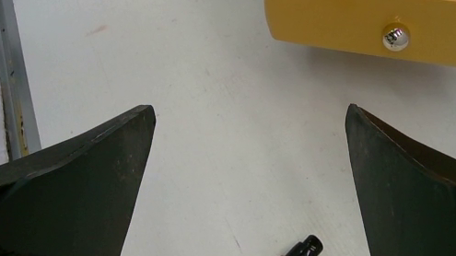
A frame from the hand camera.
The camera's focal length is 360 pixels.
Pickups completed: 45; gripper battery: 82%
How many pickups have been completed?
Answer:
45 pickups have been completed.
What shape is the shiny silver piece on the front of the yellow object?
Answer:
The shiny silver piece is round.
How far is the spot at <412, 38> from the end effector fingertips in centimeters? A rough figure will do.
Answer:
20
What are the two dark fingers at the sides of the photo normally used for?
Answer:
They are normally used for gripping and picking up objects.
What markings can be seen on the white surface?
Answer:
The white surface has faint scuffs and smudges on it.
